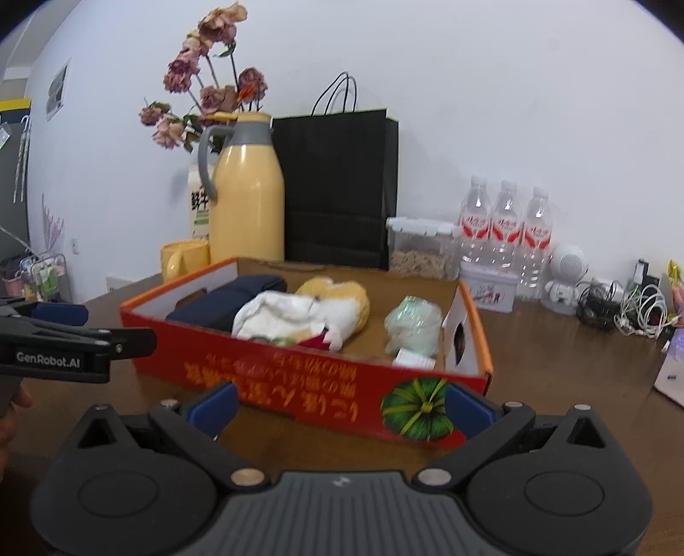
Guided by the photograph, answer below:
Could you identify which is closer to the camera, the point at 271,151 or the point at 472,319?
the point at 472,319

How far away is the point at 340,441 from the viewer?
0.222 meters

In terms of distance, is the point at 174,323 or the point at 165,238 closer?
the point at 174,323

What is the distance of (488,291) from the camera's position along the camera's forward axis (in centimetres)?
49.1

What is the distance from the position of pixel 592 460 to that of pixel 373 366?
6.04 inches

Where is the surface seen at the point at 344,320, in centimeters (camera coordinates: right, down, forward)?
(0.1, 1.2, 33.7)

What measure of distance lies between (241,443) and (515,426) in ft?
0.645

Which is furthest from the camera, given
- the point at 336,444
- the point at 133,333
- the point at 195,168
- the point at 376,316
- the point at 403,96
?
the point at 195,168

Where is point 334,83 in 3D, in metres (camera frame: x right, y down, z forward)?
(-0.020, -0.492, 0.570)

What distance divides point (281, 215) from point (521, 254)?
448 millimetres

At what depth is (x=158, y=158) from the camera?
825mm

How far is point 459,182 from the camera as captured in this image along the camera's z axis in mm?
571

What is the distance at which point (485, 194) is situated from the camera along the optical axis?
538 millimetres

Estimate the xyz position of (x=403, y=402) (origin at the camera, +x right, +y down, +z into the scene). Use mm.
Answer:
(40, 62, 203)

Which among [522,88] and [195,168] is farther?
[195,168]

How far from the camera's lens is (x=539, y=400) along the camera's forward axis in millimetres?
265

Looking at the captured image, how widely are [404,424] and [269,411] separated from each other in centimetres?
11.0

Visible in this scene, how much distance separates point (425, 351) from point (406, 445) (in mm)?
116

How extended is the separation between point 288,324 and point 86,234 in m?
1.497

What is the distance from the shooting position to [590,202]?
472mm

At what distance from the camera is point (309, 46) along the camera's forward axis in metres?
0.560

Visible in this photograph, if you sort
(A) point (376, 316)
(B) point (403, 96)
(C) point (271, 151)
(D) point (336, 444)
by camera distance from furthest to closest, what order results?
(B) point (403, 96) → (C) point (271, 151) → (A) point (376, 316) → (D) point (336, 444)

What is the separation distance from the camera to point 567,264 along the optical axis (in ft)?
1.575
